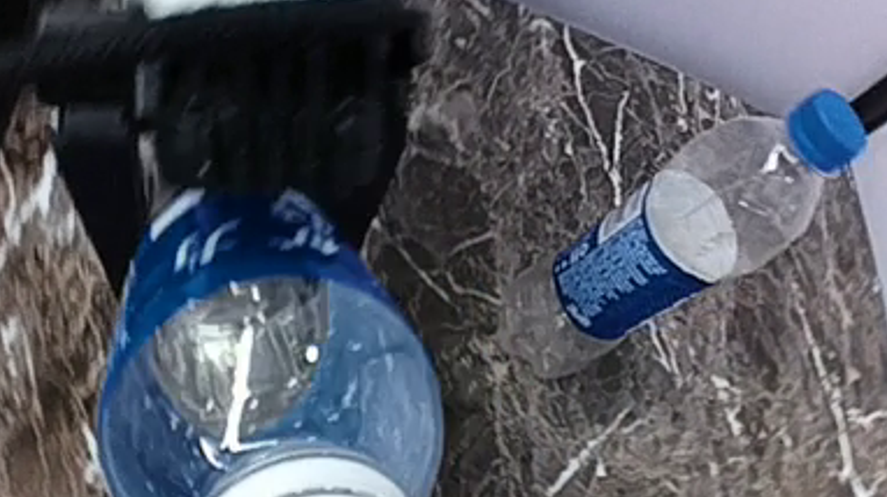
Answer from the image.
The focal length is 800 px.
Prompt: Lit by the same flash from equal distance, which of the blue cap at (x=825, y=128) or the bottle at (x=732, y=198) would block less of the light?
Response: the blue cap

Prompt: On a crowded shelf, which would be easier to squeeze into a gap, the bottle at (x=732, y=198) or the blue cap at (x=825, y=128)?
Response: the blue cap

